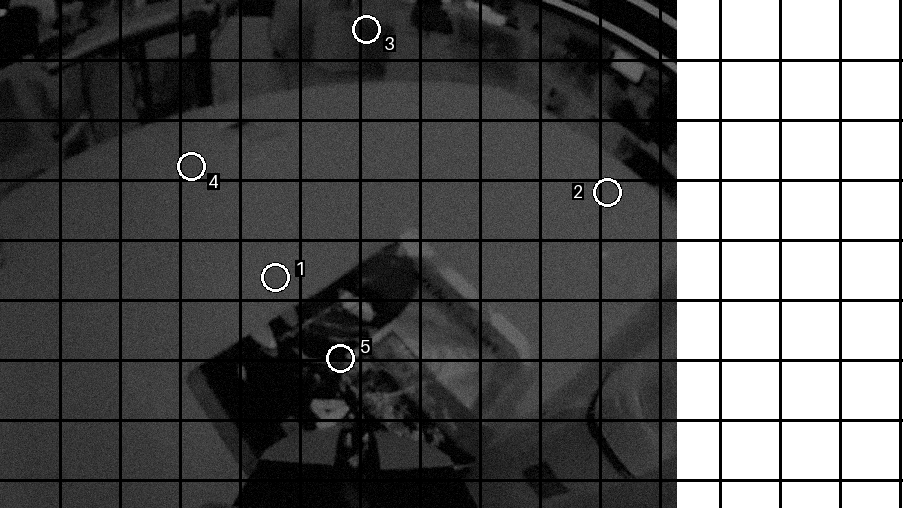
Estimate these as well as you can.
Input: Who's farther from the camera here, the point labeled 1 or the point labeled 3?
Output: point labeled 3
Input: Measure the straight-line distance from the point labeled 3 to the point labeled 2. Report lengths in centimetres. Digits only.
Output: 306.7
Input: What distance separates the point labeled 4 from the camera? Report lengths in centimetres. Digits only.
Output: 26.0
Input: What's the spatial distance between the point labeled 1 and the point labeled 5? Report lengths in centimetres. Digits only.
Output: 6.2
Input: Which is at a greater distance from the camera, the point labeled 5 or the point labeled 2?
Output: point labeled 2
